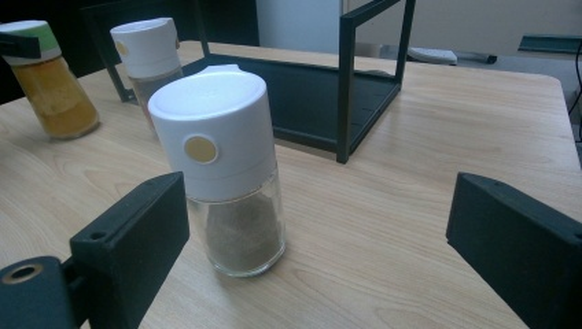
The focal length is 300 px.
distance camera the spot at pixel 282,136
14.0 in.

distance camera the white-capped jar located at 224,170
5.5 in.

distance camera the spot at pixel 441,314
6.9 in.

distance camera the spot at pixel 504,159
11.5 in.

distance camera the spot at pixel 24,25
13.7 in.

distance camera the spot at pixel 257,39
71.6 in.

